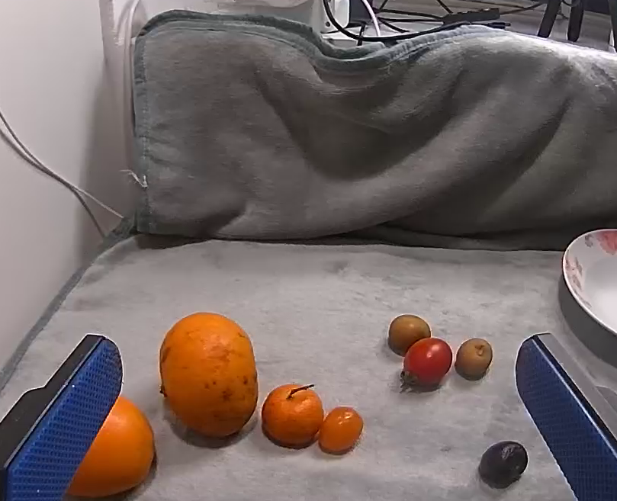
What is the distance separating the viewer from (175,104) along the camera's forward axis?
15.88 inches

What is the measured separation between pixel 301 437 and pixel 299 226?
21.6cm

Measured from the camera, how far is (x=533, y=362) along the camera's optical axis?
10.0cm

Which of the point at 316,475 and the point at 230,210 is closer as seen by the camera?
the point at 316,475

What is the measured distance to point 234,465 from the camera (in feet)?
0.827

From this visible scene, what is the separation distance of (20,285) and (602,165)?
20.63 inches

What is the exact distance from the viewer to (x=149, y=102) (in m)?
0.396

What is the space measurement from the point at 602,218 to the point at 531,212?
8.4cm

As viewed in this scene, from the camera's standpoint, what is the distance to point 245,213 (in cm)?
44.0

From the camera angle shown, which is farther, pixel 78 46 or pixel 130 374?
pixel 78 46

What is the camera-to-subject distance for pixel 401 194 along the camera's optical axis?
1.335 feet

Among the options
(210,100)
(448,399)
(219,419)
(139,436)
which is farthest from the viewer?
(210,100)

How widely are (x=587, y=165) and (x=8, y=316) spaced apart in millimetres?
517

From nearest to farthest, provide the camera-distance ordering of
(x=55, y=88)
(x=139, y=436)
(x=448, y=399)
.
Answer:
(x=139, y=436), (x=448, y=399), (x=55, y=88)

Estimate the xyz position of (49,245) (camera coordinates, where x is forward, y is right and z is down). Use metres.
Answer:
(0.371, -0.228, 0.000)

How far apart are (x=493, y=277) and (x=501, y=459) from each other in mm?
198

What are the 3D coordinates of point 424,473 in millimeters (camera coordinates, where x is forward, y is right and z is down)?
(245, 65, 130)

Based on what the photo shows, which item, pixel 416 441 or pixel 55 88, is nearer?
pixel 416 441

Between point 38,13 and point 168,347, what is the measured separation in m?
0.284

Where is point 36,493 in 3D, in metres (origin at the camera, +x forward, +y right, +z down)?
(0.068, -0.050, 0.047)

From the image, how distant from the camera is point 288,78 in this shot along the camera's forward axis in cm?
37.8

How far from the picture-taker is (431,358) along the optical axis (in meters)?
0.294

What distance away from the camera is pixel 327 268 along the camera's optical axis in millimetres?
412
